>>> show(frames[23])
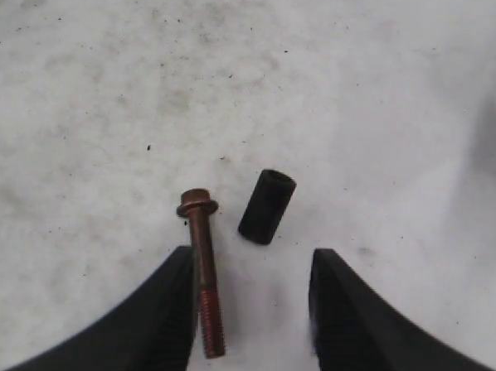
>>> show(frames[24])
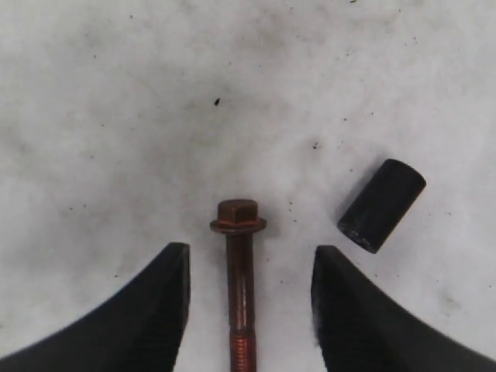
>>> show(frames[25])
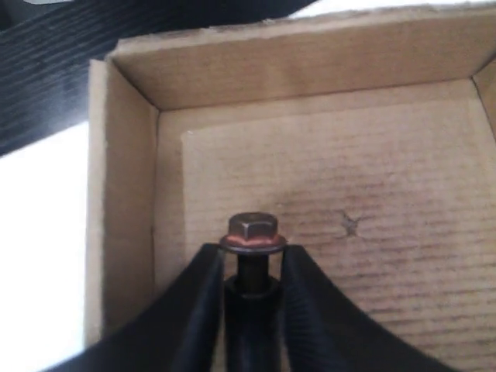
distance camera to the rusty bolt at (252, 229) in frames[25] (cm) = 11
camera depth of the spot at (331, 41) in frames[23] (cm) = 27
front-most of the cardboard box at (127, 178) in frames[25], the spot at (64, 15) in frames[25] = cardboard box at (127, 178) in frames[25]
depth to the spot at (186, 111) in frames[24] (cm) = 14
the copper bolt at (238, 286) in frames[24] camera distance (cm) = 14
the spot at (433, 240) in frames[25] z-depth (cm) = 15
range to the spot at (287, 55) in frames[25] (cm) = 14
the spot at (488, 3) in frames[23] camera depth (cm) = 30
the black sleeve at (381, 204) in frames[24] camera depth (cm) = 14
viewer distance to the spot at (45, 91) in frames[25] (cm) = 17
